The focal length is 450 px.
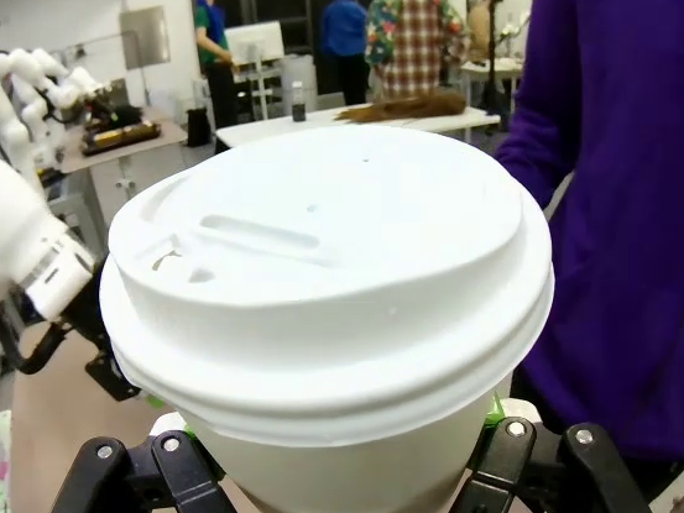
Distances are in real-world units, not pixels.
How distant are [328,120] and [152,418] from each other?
1.598 meters

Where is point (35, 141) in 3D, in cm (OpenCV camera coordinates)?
(-194.7, -73.4, 234.2)

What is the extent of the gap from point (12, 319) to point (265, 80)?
410.5cm

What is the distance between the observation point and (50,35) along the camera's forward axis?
14.827 feet

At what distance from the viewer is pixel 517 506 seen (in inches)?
17.07

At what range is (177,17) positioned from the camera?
17.427 feet

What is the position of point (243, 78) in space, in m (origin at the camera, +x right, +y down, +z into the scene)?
(-1.095, -1.996, 4.705)

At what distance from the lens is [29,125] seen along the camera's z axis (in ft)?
7.389

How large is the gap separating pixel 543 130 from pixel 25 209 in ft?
1.914

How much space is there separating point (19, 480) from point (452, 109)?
2069 millimetres

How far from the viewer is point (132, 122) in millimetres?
2043

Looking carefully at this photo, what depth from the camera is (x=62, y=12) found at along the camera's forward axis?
4.477m

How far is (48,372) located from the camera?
2.135 ft

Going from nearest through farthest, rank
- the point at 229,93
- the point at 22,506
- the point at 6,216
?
the point at 6,216, the point at 22,506, the point at 229,93

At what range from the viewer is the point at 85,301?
41.1cm

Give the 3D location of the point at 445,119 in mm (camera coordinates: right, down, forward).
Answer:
(458, -598, 1880)

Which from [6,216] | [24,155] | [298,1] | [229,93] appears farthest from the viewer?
[298,1]

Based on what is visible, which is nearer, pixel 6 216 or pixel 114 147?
pixel 6 216

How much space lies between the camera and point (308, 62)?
478.2 centimetres

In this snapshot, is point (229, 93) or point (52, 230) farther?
point (229, 93)

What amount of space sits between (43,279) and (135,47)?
20.153 feet

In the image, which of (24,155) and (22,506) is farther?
(24,155)

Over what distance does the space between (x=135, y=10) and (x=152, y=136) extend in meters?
4.537
